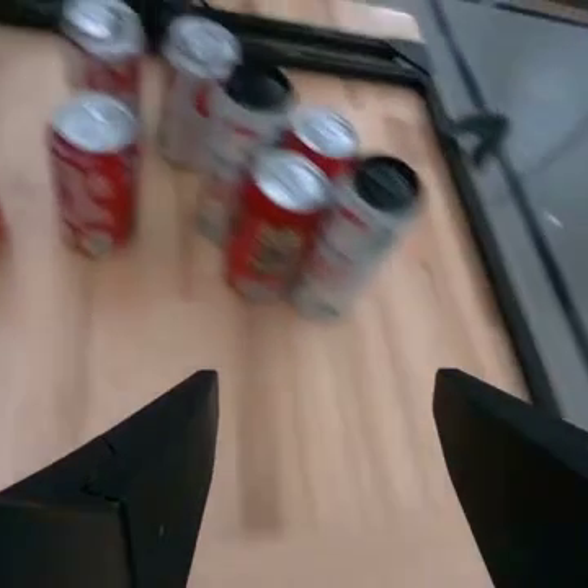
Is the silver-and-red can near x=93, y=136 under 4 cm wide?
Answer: No.
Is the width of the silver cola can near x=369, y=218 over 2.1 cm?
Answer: Yes.
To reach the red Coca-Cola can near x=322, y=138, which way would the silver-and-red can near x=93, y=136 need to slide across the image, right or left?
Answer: Right.
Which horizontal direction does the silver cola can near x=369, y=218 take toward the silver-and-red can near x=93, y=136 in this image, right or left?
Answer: Left.
